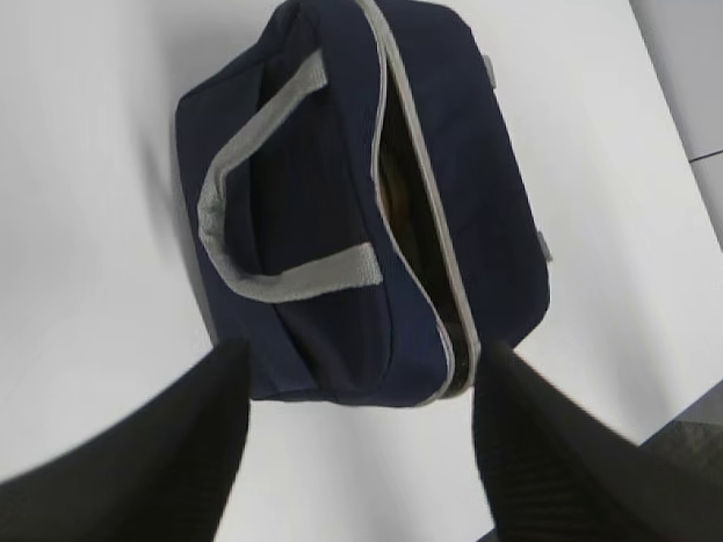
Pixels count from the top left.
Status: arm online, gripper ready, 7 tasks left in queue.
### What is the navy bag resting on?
It is resting on a plain white surface.

### Depth reading at the bag at (359, 193), in centimeters?
Around 26 centimeters

### What's the distance from my viewpoint to the spot at (12, 499), in centimeters?
Around 7 centimeters

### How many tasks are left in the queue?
7 tasks

### What is the depth value of the spot at (159, 228), in centimeters?
Around 44 centimeters

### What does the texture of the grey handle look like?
It looks like woven fabric webbing.

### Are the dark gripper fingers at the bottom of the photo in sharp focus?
No, they look blurry compared with the middle of the photo.

